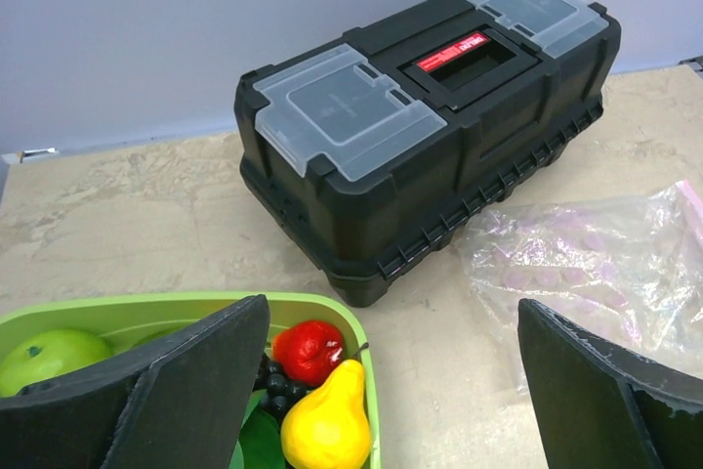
Distance between end-effector fingertips and the yellow pear seen at (325,427)? A rough figure will do. Spell it out. Two hundred six millimetres.
What distance lies between the lime-green tray seen at (126,318) and the tips of the gripper? A rough figure will do. Spell it out. Three hundred seventy-one millimetres.
